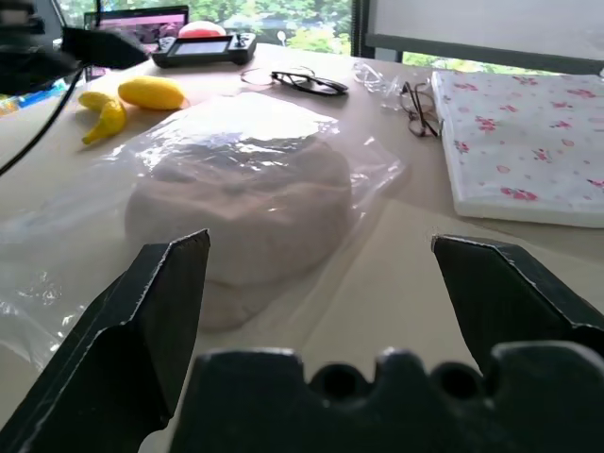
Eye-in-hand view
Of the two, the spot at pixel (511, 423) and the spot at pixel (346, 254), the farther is the spot at pixel (346, 254).
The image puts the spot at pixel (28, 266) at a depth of 31 cm.
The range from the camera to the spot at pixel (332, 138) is 41 cm.
